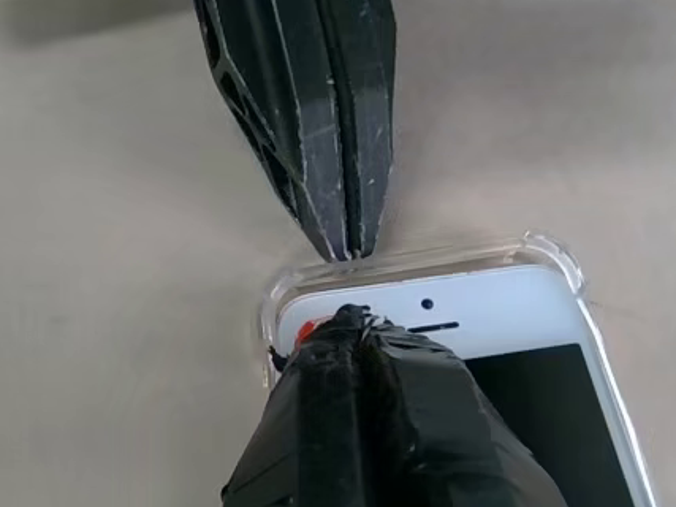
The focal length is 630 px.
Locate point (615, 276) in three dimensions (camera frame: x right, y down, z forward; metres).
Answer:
(0.052, 0.004, 0.121)

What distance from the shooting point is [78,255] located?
107mm

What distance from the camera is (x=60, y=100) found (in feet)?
0.383

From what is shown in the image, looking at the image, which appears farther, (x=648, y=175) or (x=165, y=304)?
(x=648, y=175)

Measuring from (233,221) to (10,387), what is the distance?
0.154 ft

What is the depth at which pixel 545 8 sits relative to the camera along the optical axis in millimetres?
137

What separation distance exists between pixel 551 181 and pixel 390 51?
43mm

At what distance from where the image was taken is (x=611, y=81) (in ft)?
0.438

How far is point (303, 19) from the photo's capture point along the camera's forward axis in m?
0.099

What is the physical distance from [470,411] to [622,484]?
0.054m

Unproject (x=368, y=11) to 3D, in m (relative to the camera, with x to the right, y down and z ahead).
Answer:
(0.005, -0.039, 0.104)

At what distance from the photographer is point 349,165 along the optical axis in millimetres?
104

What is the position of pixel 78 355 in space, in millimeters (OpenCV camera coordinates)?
(-44, 17, 101)

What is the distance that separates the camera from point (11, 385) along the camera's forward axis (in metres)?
0.098

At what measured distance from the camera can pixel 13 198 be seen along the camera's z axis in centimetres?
10.9

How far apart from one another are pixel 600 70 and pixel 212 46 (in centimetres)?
8.1

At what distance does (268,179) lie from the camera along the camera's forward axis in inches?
4.56

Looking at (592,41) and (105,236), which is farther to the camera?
(592,41)

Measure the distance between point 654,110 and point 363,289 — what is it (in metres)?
0.072

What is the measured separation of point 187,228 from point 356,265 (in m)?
0.031

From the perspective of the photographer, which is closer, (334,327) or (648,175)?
(334,327)
